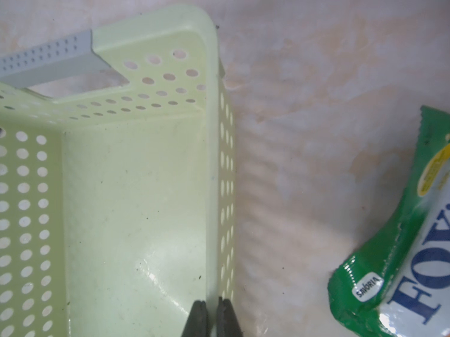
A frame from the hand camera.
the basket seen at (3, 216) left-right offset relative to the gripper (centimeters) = left: 18.7
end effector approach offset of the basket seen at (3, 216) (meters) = 0.086
